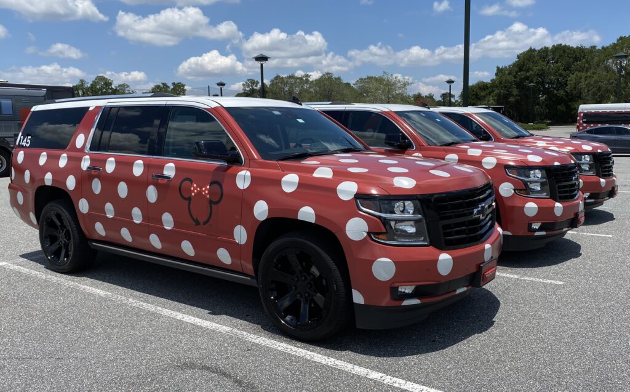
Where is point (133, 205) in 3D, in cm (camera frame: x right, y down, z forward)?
(-168, 9, 510)

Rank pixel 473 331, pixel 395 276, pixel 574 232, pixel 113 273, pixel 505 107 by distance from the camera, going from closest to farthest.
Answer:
pixel 395 276 < pixel 473 331 < pixel 113 273 < pixel 574 232 < pixel 505 107

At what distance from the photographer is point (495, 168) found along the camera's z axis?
6.32 metres

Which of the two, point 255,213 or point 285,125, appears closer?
point 255,213

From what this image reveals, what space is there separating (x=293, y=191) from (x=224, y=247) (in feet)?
2.82

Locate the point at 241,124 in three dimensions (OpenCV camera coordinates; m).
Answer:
(-0.63, -0.61, 4.70)

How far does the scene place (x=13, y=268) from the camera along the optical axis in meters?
6.33

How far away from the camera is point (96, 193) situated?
17.9 feet

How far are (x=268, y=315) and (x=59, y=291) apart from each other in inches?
96.1

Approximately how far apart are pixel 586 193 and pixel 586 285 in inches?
130

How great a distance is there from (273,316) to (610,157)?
688 centimetres

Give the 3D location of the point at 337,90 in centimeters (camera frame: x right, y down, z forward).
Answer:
(248, -1170, 6100)

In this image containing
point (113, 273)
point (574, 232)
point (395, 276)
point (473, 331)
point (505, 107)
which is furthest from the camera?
point (505, 107)

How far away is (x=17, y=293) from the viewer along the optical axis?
536 centimetres

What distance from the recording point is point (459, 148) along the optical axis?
23.1ft

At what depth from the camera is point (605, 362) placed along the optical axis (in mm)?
3678

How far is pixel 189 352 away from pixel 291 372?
2.61 ft

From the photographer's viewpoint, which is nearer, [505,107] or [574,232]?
[574,232]

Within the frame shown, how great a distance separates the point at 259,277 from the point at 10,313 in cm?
232

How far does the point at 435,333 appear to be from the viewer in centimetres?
429

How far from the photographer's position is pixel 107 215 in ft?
17.6

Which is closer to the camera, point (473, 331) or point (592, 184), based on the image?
point (473, 331)

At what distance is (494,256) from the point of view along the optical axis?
425 cm
